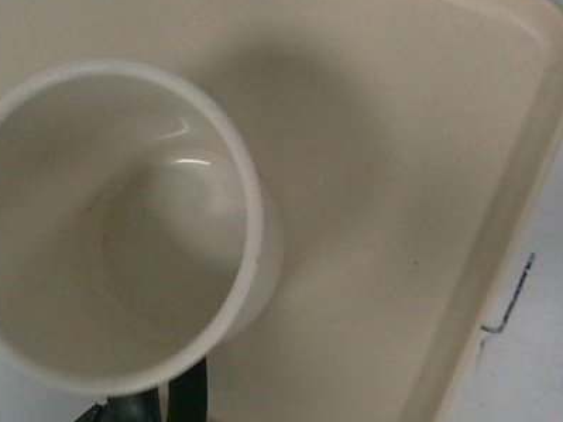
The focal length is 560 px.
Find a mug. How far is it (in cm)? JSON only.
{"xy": [117, 226], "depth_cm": 24.3}
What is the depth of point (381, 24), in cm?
23.3
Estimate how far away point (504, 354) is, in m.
0.225
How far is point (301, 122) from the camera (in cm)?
23.7
